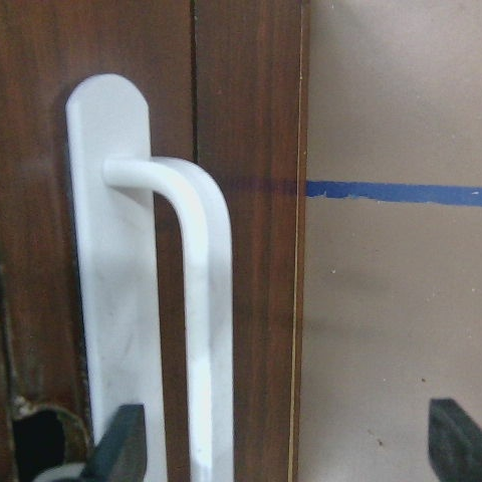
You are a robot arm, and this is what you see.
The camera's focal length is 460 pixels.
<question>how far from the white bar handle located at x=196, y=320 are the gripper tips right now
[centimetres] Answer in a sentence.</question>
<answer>That's about 6.1 centimetres.</answer>
